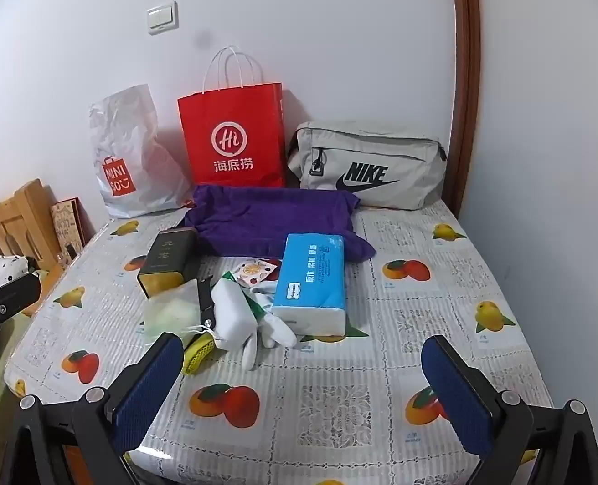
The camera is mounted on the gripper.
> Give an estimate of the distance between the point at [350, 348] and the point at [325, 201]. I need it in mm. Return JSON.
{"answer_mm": 359}
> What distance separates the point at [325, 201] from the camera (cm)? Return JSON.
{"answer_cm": 61}
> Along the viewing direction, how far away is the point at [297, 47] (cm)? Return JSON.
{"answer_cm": 58}
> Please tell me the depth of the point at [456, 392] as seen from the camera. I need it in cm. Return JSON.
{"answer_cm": 7}
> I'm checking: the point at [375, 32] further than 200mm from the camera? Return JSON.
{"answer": true}
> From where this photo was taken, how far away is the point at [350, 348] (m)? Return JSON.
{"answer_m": 0.33}
